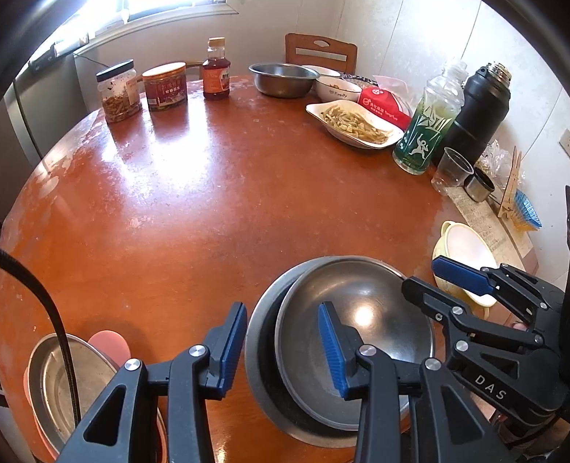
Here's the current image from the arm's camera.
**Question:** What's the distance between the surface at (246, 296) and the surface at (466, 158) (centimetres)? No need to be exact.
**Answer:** approx. 47 cm

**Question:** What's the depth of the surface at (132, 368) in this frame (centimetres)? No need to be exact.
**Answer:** approx. 6 cm

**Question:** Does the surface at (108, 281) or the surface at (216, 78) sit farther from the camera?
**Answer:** the surface at (216, 78)

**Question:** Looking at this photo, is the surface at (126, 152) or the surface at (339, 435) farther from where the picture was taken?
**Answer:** the surface at (126, 152)

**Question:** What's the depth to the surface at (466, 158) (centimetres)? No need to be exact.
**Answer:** approx. 32 cm

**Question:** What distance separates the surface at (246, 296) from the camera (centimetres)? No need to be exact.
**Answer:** approx. 19 cm

